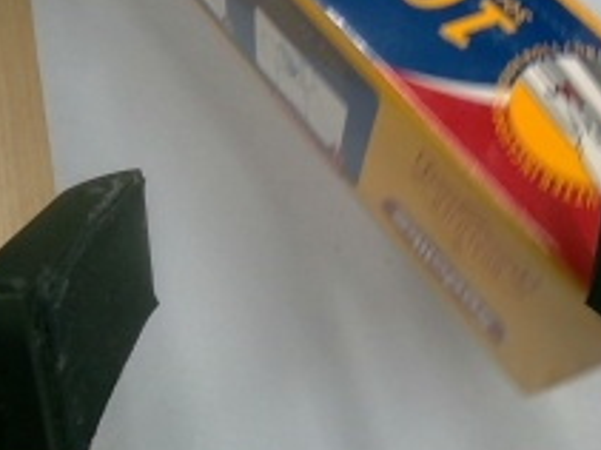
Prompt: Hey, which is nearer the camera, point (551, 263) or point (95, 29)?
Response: Point (551, 263) is closer to the camera.

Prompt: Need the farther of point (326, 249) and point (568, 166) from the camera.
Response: Point (326, 249).

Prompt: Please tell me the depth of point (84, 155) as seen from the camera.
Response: I'd say 24 centimeters.

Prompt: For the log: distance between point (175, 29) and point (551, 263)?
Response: My estimate is 21 centimeters.

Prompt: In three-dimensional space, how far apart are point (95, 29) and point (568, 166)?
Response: Approximately 21 centimeters.

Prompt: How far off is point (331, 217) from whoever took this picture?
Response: Close to 23 centimeters.

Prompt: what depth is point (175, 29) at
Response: The depth is 26 centimeters.

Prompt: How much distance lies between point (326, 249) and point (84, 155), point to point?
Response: 10 centimeters

